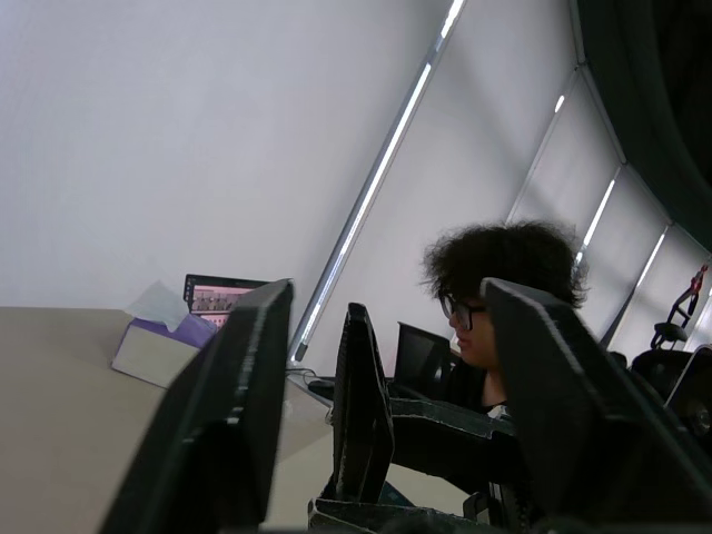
Work out how far the spot at (179, 303) is from the camera's viewpoint.
Answer:
0.66 meters
From where the camera sits, does the spot at (275, 354) lie nearer than the spot at (361, 206)?
Answer:
Yes
how far the spot at (179, 303) from the spot at (379, 402)
Answer:
0.60 meters
